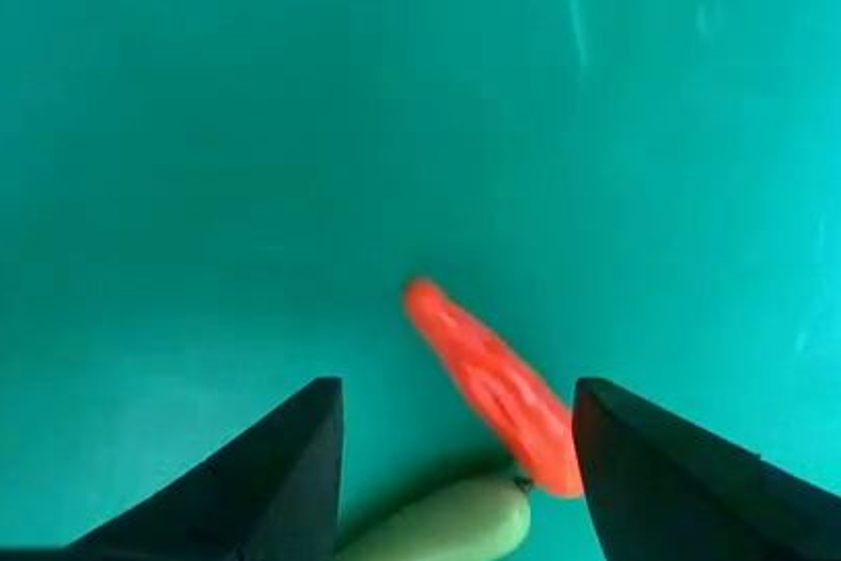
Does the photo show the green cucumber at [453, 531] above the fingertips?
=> No.
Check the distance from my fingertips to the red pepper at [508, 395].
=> Around 1.7 cm, I'd say.
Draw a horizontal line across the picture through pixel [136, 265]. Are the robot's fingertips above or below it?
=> The robot's fingertips appear below pixel [136, 265] in the picture.
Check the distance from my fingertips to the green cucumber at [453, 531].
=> Around 3.9 cm, I'd say.
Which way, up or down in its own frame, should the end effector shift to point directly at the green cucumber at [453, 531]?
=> You'd move down.
